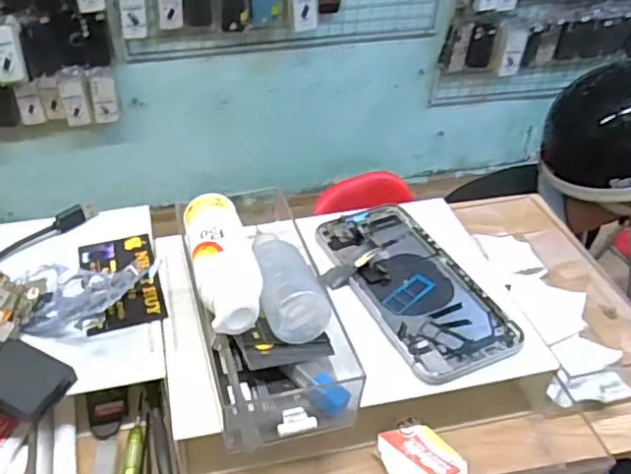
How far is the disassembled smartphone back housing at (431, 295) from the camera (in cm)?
38.9
